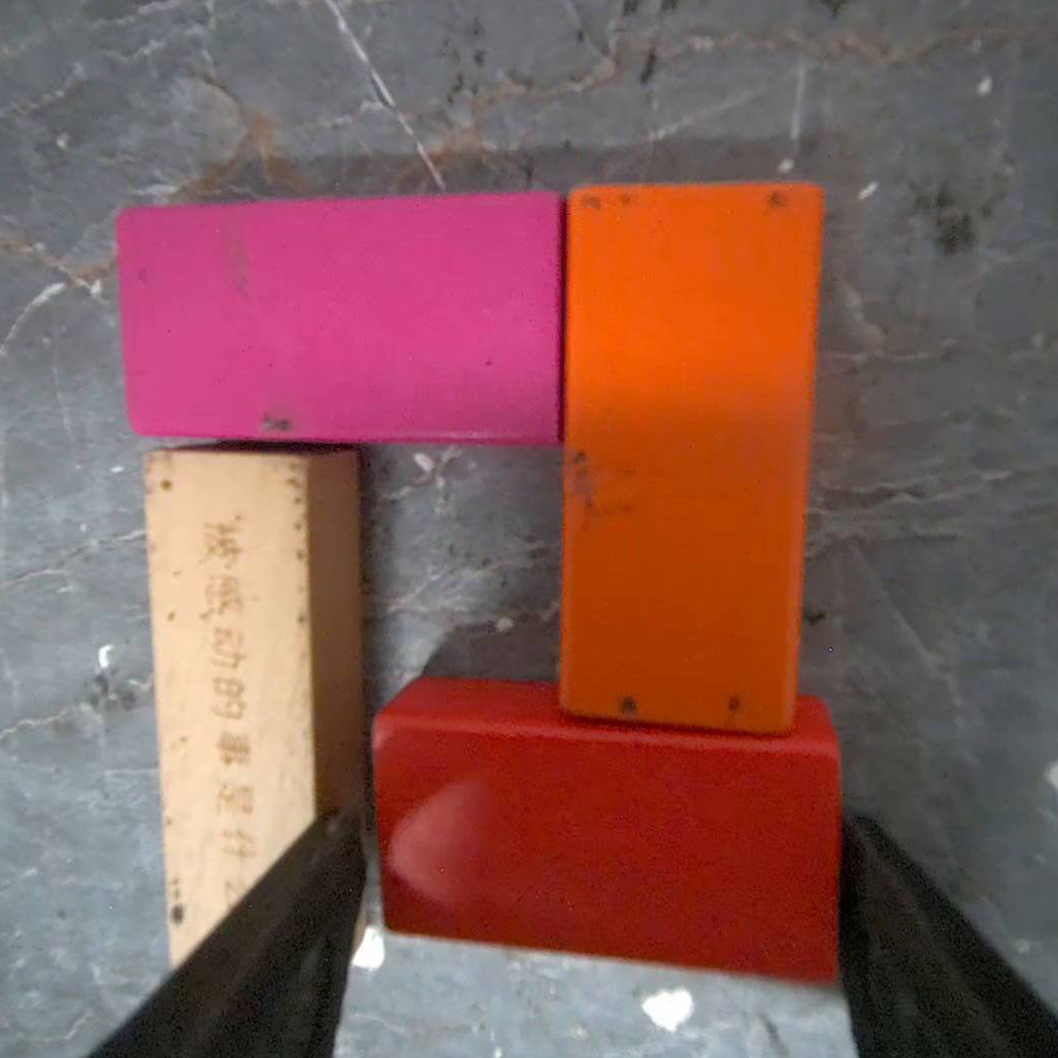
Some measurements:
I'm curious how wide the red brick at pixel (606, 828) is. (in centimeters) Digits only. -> 2.9
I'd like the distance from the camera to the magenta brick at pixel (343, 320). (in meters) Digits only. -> 0.085
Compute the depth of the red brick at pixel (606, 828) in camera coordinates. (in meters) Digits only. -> 0.086
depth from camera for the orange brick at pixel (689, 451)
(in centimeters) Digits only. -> 8.0
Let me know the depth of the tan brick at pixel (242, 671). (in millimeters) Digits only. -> 94
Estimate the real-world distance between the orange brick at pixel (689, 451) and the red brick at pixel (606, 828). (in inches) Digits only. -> 1.8
